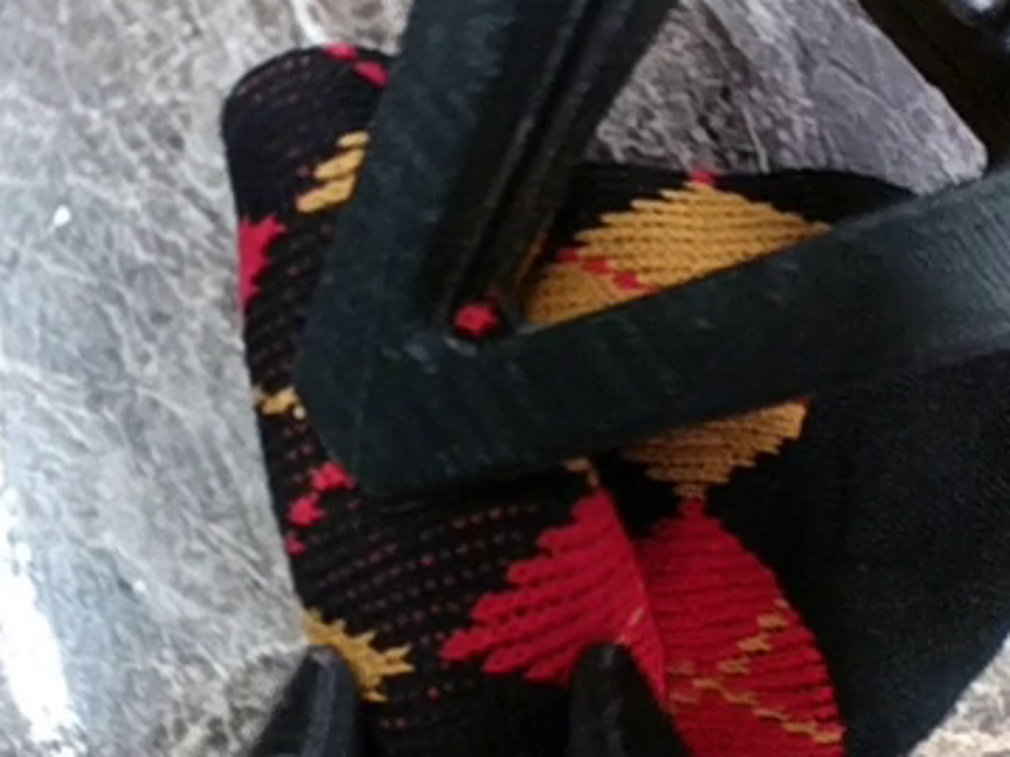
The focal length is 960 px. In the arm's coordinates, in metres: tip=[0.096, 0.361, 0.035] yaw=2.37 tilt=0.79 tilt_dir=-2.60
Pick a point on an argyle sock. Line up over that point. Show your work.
Argyle sock: at (811, 569)
Going straight down, the gripper lands at: (463, 697)
Error right in the picture ≈ 0.043 m
Error up in the picture ≈ 0.009 m
Picture right, in the arm's axes = (cos(yaw), sin(yaw)) = (cos(2.37), sin(2.37)) = (-0.717, 0.697)
Picture up, in the arm's axes = (-sin(yaw), cos(yaw)) = (-0.697, -0.717)
Move = error right * picture right + error up * picture up = 0.043 * (-0.717, 0.697) + 0.009 * (-0.697, -0.717) = (-0.037, 0.024) m
Goal = tip + move = (0.096, 0.361) + (-0.037, 0.024) = (0.059, 0.385) m
Length of the move = sqrt((-0.037)^2 + 0.024^2) = 0.044 m
Already lined up (within 0.02 m)? 0.044 >= 0.02, so no
